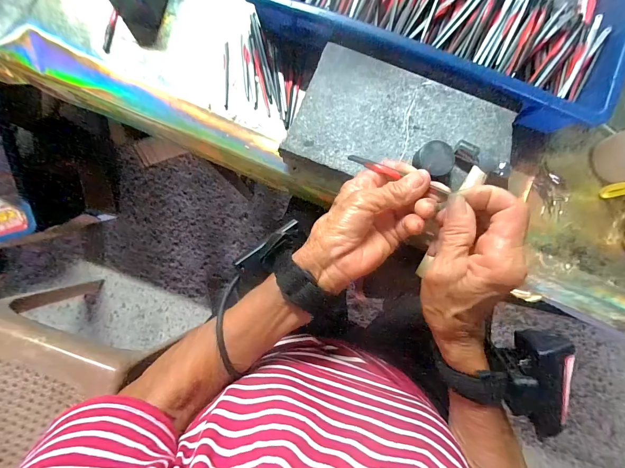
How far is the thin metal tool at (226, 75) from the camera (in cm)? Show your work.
Edge pixels: (226, 42), (227, 109)
Actual size parallel to the image plane ≈ 8.7 cm
Size in the image = √((227 - 226)² + (109 - 42)²) = 67 px
Focal length ≈ 310 px
Depth = focal length × actual size / size in the image = 310 × 8.7 / 67 = 40.3 cm
